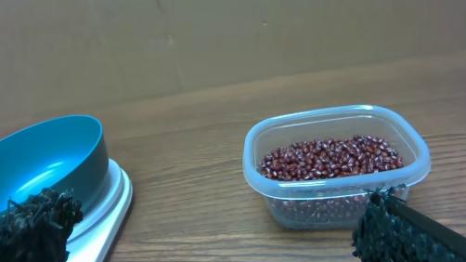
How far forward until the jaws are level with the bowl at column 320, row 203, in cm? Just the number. 12.1
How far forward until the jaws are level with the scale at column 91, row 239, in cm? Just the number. 14.5
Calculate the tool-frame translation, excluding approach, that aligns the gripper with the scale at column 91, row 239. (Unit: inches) left: 5.2; down: 7.3
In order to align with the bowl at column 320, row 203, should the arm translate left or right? right
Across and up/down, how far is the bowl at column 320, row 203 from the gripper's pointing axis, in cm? right: 8.3; down: 11.3
